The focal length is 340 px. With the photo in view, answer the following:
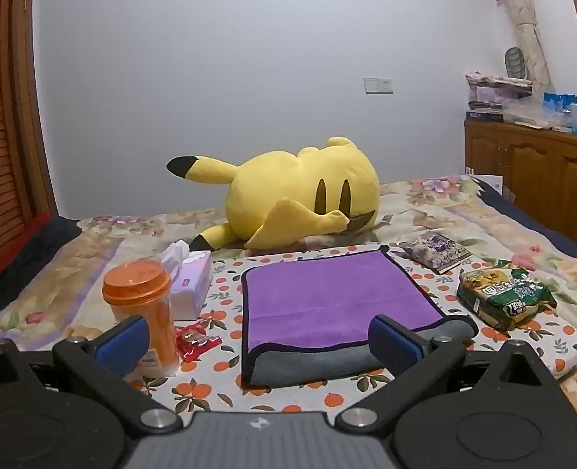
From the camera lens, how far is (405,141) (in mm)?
1954

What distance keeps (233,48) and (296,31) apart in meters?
0.370

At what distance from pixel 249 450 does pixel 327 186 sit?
793 mm

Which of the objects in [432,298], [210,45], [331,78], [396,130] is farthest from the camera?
[396,130]

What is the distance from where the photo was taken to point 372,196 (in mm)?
841

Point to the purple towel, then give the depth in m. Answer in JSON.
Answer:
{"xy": [331, 303], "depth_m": 0.538}

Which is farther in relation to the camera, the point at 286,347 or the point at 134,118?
the point at 134,118

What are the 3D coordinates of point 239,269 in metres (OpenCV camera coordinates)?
(-0.101, 0.072, 0.693)

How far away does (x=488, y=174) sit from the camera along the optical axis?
179.4cm

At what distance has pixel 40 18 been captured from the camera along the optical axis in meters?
1.367

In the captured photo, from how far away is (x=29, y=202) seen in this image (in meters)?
0.814

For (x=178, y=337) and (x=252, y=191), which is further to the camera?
(x=252, y=191)

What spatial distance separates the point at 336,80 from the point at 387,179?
671mm

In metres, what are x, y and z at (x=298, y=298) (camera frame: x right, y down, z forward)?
(0.017, 0.105, 0.560)

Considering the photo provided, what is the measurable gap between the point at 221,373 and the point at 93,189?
6.015ft

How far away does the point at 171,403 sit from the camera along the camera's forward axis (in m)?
0.344

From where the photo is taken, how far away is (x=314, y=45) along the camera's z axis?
171.1 cm

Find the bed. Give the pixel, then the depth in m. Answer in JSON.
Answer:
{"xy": [485, 219], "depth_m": 0.918}

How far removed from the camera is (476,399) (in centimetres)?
6.3
